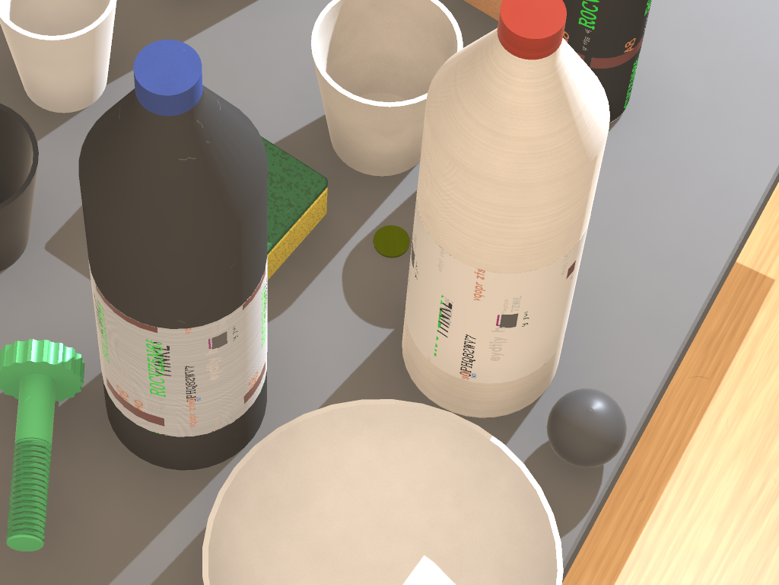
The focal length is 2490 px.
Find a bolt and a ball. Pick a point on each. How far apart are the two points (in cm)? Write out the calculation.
Bolt: at (36, 395), depth ≈ 131.8 cm
Ball: at (586, 428), depth ≈ 131.5 cm
Difference across the image ≈ 29.2 cm
Depth difference = 131.8 − 131.5 = 0.3 cm
Total distance = √(difference across the image² + depth difference²) = √(29.2² + 0.3²) = 29.2 cm
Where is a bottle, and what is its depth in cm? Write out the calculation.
Location: (178, 263)
Edge pixels: (88, 254), (267, 254)
Size in pixels = 267 − 88 = 179 px
True size ≈ 8.6 cm
Depth = focal length × true size / size in pixels = 2490 × 8.6 / 179 = 119.6 cm
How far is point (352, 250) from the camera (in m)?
1.411
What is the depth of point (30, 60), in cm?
139.8
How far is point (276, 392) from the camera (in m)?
1.363
